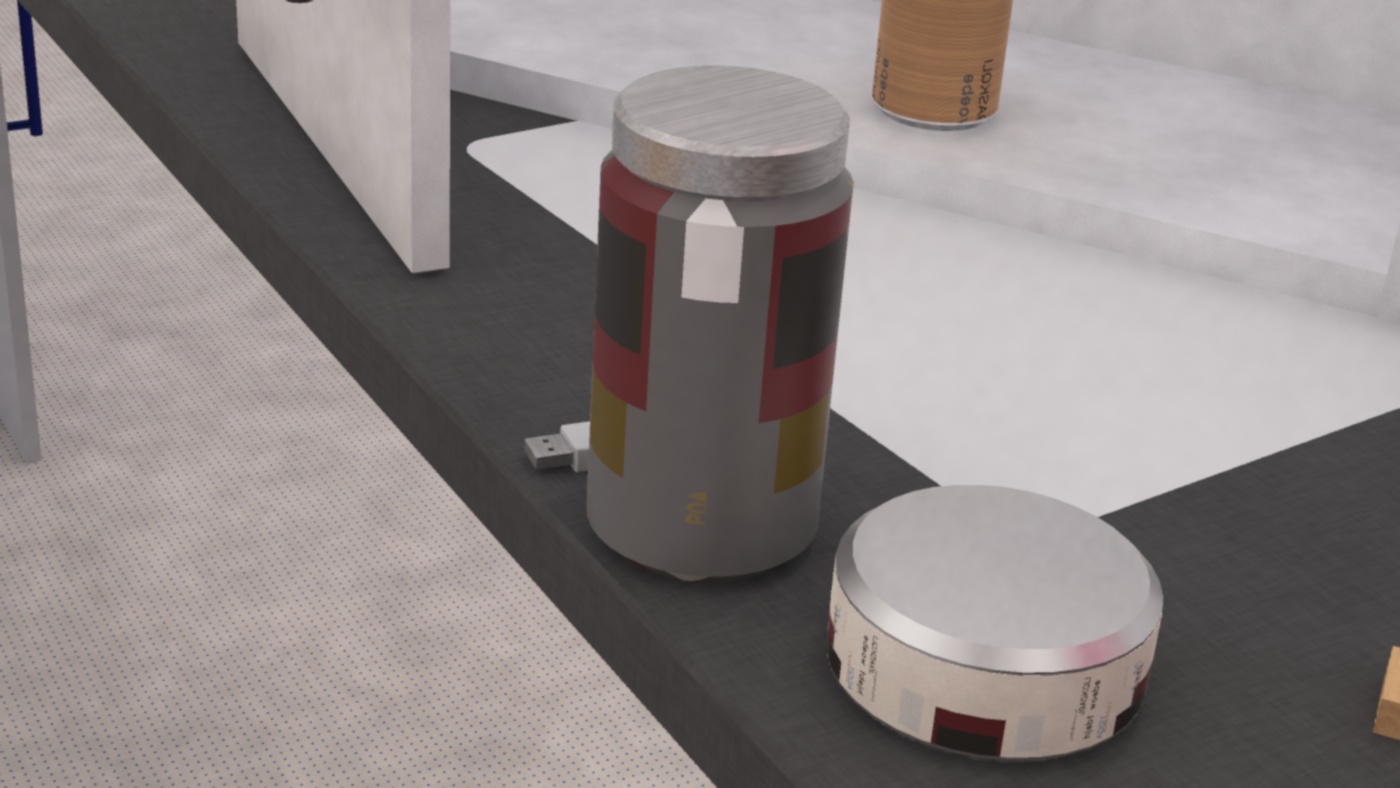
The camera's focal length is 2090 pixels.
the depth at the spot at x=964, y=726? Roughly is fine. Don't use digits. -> Fifty-two centimetres
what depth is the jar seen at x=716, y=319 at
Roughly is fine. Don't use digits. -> Fifty-four centimetres
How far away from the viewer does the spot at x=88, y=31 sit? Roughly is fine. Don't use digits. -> Ninety-five centimetres
